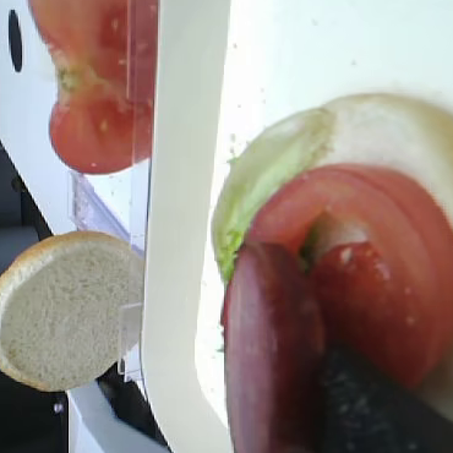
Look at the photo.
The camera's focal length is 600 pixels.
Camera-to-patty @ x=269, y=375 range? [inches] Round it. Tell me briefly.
Estimated at 5 in.
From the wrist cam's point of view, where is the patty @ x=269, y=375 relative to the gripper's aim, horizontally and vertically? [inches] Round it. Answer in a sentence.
It needs 1 in to the right and 0 in up.
